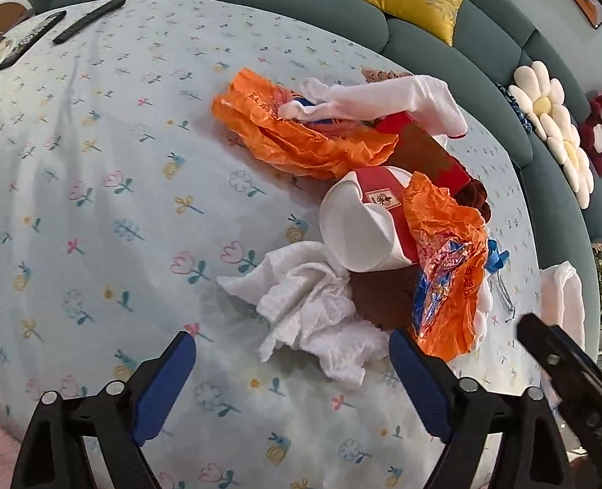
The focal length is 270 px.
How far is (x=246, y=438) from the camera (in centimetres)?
12.1

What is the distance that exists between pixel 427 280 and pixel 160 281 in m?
0.15

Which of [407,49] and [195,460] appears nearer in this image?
[195,460]

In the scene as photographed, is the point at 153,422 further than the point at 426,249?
No

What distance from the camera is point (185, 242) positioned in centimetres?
15.2

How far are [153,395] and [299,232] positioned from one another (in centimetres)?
13.5

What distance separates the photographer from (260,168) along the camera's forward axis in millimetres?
189

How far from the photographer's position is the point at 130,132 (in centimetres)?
16.6

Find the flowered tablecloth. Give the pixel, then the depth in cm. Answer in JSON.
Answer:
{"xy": [72, 191], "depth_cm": 13.5}

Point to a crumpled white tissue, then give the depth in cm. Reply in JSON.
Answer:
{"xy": [311, 313], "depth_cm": 13.7}

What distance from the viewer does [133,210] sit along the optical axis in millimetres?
147

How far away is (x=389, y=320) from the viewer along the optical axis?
17.7 cm

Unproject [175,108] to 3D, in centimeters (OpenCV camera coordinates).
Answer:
(-10.4, -11.6, 18.7)

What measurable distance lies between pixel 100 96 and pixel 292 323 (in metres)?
0.26

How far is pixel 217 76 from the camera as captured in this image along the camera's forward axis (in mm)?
216

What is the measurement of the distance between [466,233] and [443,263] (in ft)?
0.08

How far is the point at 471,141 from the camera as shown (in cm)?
34.2

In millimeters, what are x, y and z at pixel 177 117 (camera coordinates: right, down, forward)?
(-100, -106, 184)

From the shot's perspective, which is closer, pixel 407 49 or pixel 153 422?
pixel 153 422
